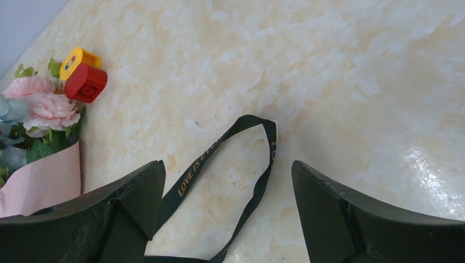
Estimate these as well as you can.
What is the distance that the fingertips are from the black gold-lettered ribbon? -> 10.4 centimetres
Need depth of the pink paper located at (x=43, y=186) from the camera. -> 30.3 centimetres
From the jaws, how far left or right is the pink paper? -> left by 24.1 centimetres
